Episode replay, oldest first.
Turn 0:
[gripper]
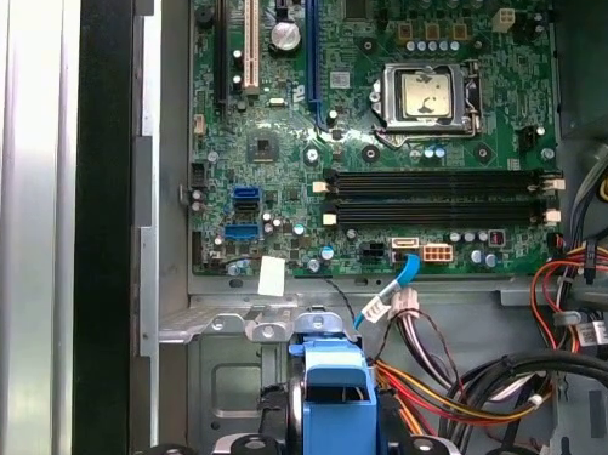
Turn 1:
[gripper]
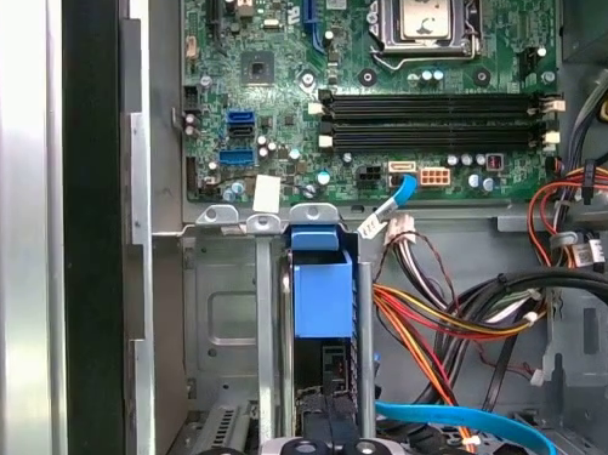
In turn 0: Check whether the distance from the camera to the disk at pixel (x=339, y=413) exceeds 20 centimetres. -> no
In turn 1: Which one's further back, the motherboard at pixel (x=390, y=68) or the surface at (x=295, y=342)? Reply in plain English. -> The motherboard at pixel (x=390, y=68) lies farther out.
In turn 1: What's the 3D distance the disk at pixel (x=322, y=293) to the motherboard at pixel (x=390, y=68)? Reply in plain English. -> 19.8 centimetres or so.
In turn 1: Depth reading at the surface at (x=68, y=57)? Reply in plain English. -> Roughly 15.6 centimetres from the viewpoint.
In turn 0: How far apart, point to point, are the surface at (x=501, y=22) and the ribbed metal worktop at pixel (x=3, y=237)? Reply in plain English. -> That's roughly 37.8 centimetres.
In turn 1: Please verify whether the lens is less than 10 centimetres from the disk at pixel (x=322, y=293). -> no
